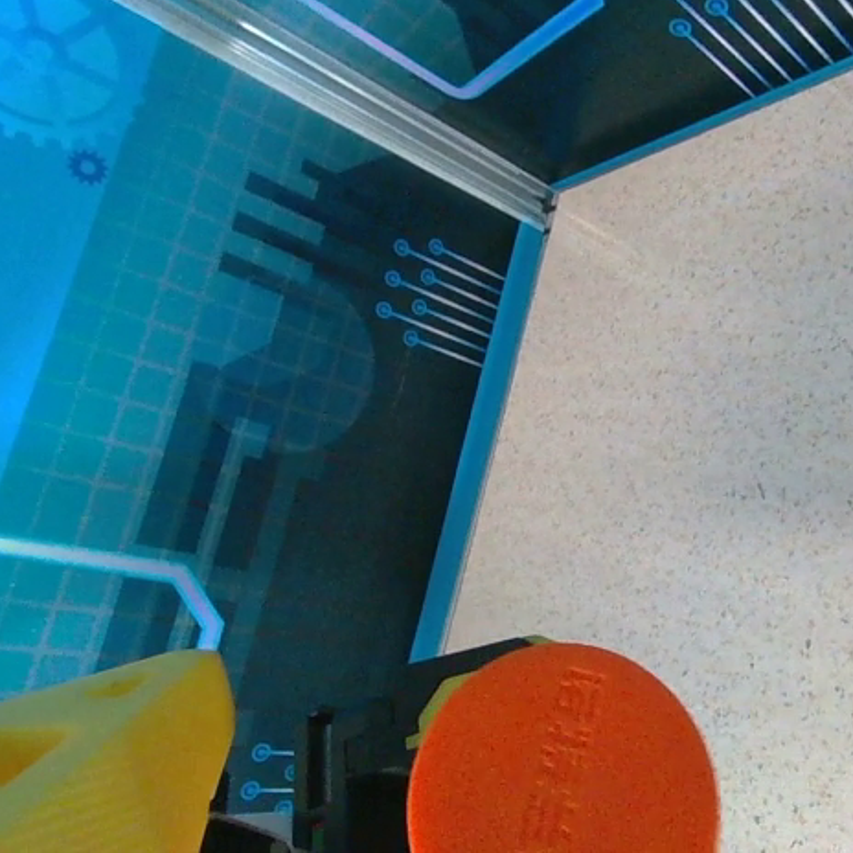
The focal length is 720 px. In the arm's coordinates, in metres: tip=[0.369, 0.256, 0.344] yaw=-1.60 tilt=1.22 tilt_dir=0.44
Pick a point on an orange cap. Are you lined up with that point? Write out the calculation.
Orange cap: at (563, 754)
Spot straight below the gripper: right of the image
Error right in the image: about -0.022 m
Error up in the image: about -0.006 m
Image right, in the arm's axes = (cos(yaw), sin(yaw)) = (cos(-1.60), sin(-1.60)) = (-0.029, -1.000)
Image up, in the arm's axes = (-sin(yaw), cos(yaw)) = (1.000, -0.029)
Move = error right * image right + error up * image up = -0.022 * (-0.029, -1.000) + (-0.006) * (1.000, -0.029) = (-0.005, 0.022) m
Goal = tip + move = (0.369, 0.256) + (-0.005, 0.022) = (0.364, 0.278) m
Length of the move = sqrt((-0.005)^2 + 0.022^2) = 0.023 m
Lined up (within 0.02 m)? 0.023 >= 0.02, so no
